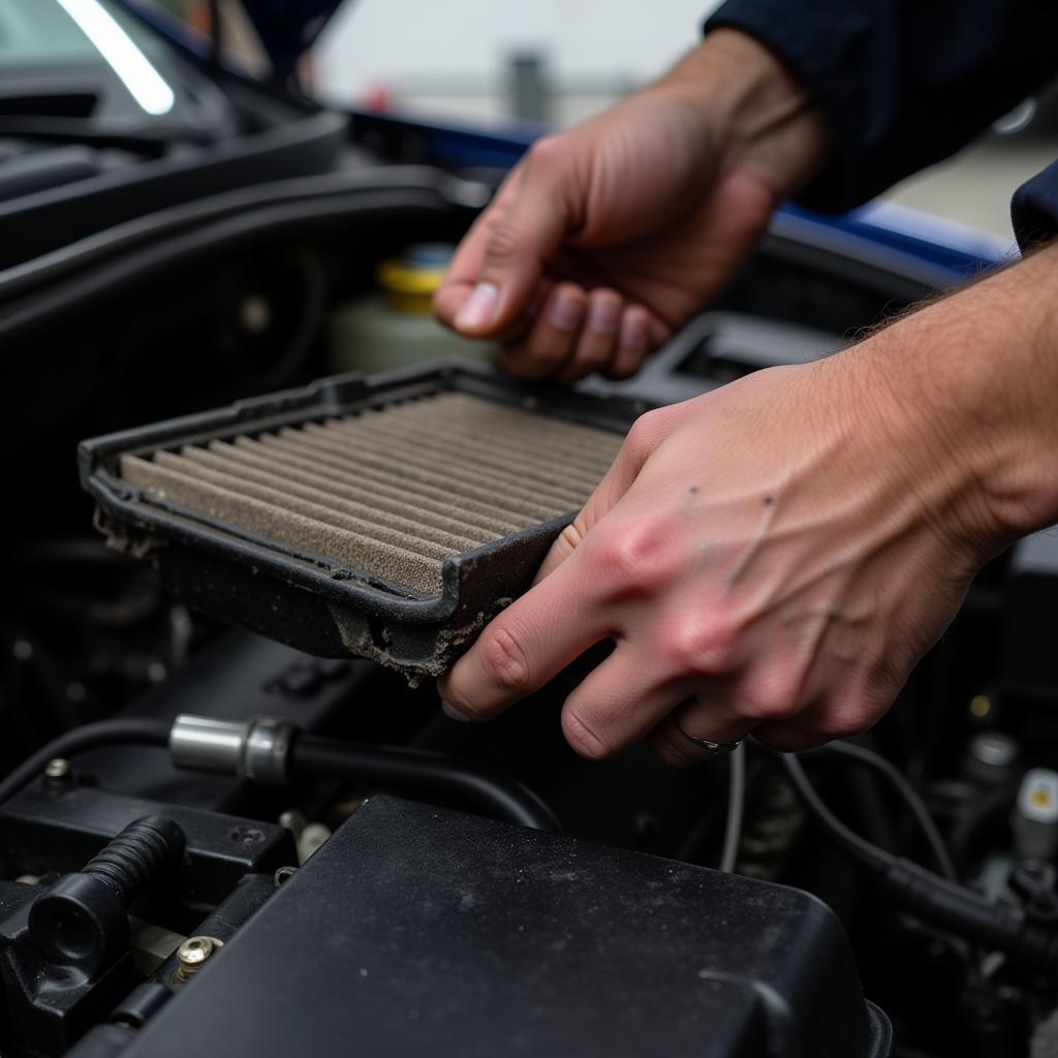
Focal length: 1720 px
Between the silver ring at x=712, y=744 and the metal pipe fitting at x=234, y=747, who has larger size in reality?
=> the metal pipe fitting
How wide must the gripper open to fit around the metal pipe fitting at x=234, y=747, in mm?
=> 20mm
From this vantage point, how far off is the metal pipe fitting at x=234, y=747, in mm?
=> 635mm
